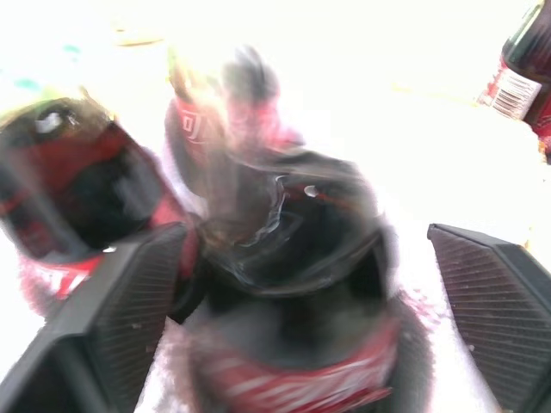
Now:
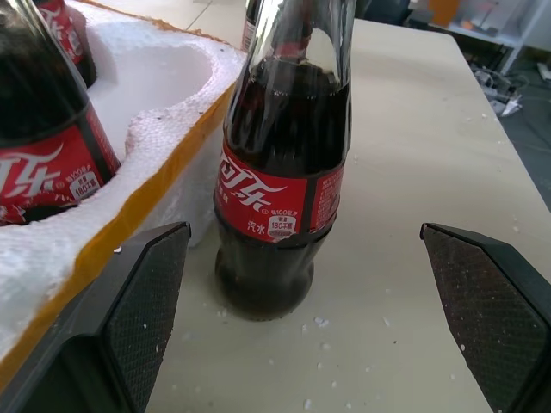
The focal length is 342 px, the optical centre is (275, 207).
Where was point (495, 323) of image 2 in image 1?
on the gripper
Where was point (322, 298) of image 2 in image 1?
out of view
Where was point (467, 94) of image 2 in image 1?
out of view
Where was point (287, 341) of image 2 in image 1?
out of view
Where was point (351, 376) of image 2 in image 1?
out of view
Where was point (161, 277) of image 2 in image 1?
on the gripper
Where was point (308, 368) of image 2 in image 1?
out of view
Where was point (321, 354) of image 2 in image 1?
out of view
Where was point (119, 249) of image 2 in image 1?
on the gripper
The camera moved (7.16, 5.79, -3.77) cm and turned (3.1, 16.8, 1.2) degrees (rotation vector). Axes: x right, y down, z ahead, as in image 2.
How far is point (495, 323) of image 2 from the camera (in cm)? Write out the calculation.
Match in image 1: it moves with the camera, so can't triangulate
Estimated depth ≈ 6.9 cm
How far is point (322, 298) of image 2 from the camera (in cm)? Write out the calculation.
Match in image 1: out of view, so can't triangulate
Estimated depth ≈ 20.6 cm
